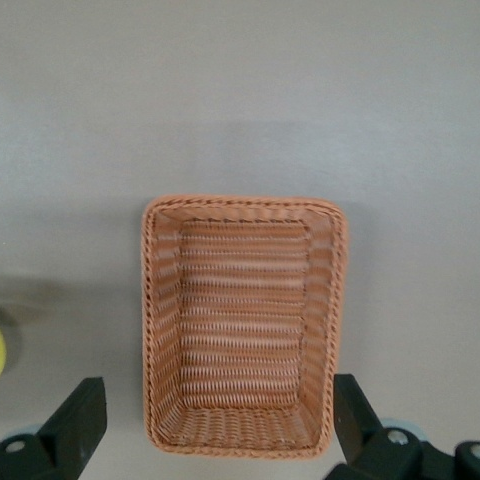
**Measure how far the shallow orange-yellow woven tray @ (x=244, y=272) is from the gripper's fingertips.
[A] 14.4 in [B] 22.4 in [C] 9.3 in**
A

